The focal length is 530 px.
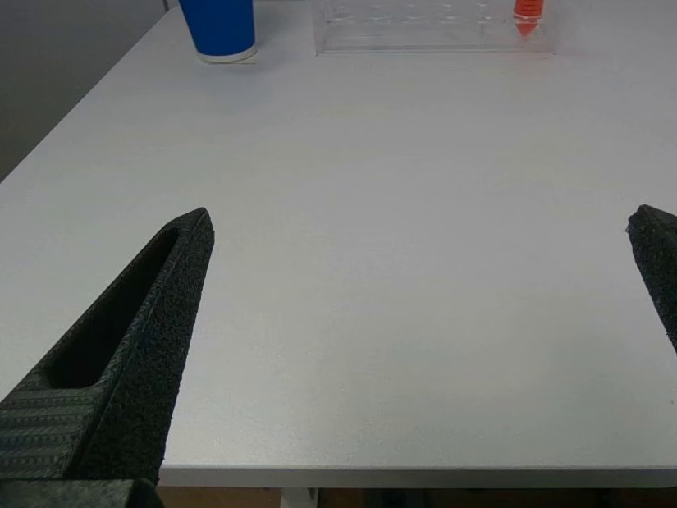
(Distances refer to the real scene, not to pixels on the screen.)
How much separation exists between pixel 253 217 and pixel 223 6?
0.822 feet

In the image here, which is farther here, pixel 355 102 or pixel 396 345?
pixel 355 102

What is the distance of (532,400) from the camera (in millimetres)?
223

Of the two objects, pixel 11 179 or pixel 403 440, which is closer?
pixel 403 440

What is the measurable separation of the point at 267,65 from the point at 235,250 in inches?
10.48

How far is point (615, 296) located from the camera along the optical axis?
0.856ft

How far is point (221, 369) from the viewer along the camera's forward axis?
252 mm

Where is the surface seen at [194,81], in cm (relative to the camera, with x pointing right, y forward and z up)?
(-13.1, 49.3, 15.8)

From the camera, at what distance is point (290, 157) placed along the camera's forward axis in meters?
0.384

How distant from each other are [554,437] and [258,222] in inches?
8.06

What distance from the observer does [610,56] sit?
47.6 cm

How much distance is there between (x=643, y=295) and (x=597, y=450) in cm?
9.5

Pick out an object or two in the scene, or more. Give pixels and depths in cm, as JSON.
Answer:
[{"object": "red tube", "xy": [530, 2], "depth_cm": 46.8}]

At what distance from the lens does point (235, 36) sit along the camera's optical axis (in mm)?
502

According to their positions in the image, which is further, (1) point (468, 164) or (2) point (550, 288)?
(1) point (468, 164)

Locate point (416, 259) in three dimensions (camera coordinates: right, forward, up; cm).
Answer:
(4.4, 29.4, -0.3)

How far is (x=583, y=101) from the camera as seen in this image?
0.414 metres

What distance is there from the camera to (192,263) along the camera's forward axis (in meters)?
0.114
